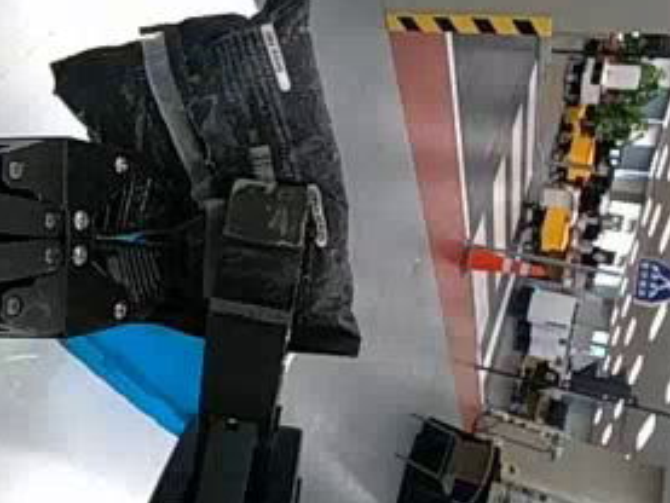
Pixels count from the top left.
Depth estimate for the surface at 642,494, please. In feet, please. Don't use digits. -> Nineteen feet
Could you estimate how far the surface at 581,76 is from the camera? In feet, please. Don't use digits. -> Twenty-five feet
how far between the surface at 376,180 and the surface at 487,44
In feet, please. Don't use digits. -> Eight feet
